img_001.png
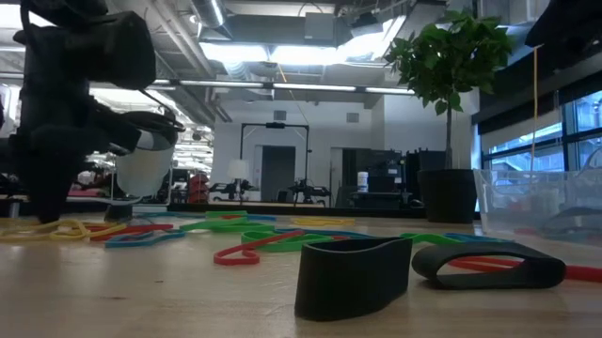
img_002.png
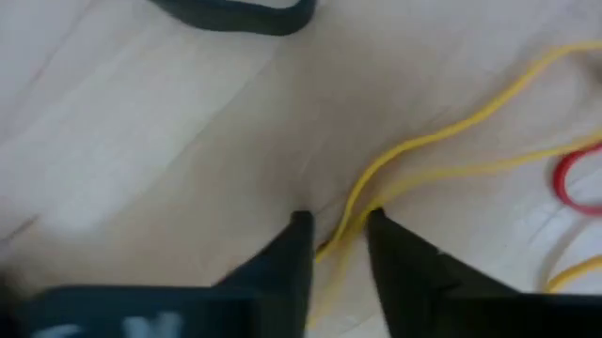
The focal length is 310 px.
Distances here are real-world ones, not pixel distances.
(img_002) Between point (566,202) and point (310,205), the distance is 81 millimetres.
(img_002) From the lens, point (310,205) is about 100 millimetres away.
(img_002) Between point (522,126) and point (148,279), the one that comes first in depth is point (522,126).
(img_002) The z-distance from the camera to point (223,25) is 82 millimetres.
